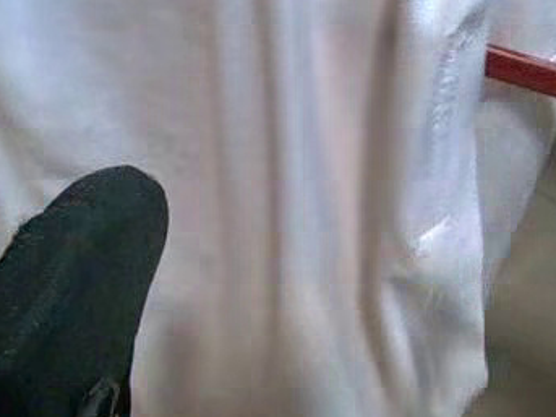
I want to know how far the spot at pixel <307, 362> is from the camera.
About 19 cm.
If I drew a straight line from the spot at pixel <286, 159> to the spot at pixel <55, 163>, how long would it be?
About 8 cm.
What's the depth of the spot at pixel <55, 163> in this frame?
About 20 cm.
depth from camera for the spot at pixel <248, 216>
About 18 cm.
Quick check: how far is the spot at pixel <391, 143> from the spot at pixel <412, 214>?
About 2 cm.
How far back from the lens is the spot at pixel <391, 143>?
About 15 cm.
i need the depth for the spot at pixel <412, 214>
About 16 cm.
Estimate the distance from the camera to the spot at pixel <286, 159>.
About 16 cm.
